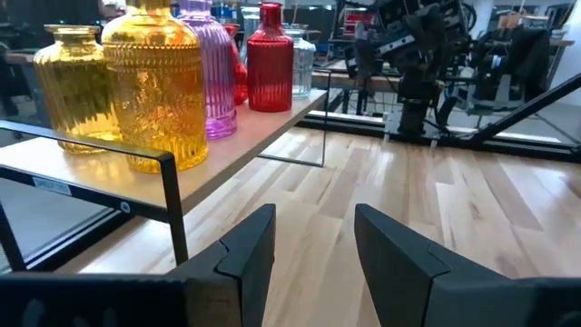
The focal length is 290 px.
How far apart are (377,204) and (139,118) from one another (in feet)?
1.190

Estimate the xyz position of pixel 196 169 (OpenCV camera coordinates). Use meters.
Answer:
(-0.073, 0.002, 0.223)

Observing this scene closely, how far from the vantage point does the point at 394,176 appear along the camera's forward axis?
542 millimetres

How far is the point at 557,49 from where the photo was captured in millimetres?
4080

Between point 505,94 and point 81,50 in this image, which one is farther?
point 505,94

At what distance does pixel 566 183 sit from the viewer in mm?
531

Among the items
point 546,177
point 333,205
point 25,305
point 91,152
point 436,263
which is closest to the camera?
point 25,305

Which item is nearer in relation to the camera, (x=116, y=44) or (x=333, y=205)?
(x=116, y=44)

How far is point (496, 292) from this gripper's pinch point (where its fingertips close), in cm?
6.9

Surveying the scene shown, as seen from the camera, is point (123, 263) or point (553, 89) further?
point (553, 89)

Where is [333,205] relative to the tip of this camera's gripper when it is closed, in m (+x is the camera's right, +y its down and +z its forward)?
(0.053, 0.041, 0.341)

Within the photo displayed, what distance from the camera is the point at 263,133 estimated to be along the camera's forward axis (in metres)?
0.309

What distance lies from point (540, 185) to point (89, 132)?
675 millimetres

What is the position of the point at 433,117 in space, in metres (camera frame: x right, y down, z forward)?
(0.352, -0.121, 0.730)

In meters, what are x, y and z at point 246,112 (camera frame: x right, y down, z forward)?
(-0.058, -0.069, 0.376)

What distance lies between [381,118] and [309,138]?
26.2cm

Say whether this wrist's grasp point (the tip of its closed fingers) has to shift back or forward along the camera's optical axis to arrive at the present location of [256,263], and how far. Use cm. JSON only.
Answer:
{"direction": "back", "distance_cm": 3.9}

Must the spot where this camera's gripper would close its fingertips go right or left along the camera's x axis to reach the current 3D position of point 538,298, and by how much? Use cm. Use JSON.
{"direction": "right", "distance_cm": 2.1}

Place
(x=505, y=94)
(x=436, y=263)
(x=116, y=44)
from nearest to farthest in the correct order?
(x=436, y=263) < (x=116, y=44) < (x=505, y=94)

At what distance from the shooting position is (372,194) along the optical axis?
1.579ft

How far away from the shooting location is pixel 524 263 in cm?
34.2

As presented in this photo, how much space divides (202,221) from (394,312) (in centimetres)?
36.5

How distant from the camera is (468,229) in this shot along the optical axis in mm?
401

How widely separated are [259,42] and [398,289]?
1.086 feet

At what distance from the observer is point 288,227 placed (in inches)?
15.66

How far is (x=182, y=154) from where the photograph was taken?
0.215 metres

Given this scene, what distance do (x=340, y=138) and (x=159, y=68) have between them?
0.584 m
